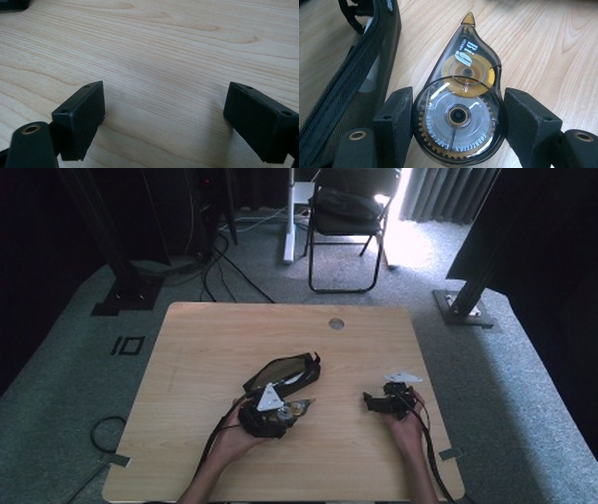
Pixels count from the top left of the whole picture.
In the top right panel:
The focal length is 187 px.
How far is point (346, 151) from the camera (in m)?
0.061
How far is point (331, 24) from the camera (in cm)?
23.9
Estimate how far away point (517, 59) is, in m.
0.205
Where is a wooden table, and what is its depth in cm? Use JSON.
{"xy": [558, 48], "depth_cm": 21.2}
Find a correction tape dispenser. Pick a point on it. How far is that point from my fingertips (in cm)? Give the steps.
Where the fingertips would meet: at (457, 108), depth ≈ 11.4 cm
Correction tape dispenser: at (458, 109), depth ≈ 9.2 cm
Forward = object depth − fingertip depth = 9.2 − 11.4 = -2.2 cm
Right of the fingertips ≈ -0.1 cm
Down from the fingertips ≈ -0.1 cm
Total distance = √(forward² + right² + down²) = √((-2.2)² + (-0.1)² + (-0.1)²) = 2.2 cm
